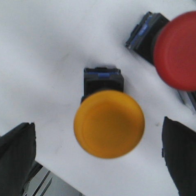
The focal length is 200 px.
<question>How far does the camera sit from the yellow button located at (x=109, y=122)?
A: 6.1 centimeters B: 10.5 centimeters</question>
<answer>B</answer>
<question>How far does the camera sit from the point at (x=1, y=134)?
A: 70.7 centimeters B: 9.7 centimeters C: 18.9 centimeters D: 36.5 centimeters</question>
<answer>C</answer>
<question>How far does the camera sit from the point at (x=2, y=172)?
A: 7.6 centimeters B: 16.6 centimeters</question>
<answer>A</answer>
